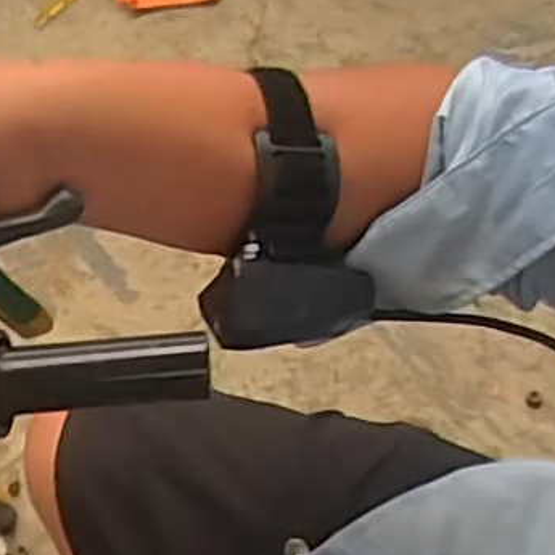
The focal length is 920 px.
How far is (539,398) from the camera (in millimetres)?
1190

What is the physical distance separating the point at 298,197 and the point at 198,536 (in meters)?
0.269

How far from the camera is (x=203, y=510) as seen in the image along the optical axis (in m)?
0.568

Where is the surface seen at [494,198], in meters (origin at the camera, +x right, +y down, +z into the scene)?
(0.090, -0.033, 0.389)

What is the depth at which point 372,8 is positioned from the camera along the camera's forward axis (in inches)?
67.81

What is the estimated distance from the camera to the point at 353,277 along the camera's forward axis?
15.39 inches

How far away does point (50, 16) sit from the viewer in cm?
170.7

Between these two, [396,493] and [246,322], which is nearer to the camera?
[246,322]

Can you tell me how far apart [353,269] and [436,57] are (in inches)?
51.26

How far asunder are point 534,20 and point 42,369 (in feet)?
5.379

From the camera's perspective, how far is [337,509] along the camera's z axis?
572 millimetres

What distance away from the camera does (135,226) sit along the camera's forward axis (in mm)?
378

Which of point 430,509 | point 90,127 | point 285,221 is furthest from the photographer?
point 430,509

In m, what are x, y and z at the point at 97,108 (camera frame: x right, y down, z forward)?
(-0.067, -0.063, 0.338)

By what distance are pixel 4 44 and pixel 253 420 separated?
1.258m

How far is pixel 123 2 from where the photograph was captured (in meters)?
1.734

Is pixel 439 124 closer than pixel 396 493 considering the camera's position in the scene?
Yes

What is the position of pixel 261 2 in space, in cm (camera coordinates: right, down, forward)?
(-3.1, -53.4, 175.5)

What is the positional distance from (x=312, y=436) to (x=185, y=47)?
1187mm

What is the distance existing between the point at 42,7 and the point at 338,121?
156.2 centimetres

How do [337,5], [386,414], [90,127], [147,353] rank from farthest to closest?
[337,5]
[386,414]
[90,127]
[147,353]

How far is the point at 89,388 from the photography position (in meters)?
0.293
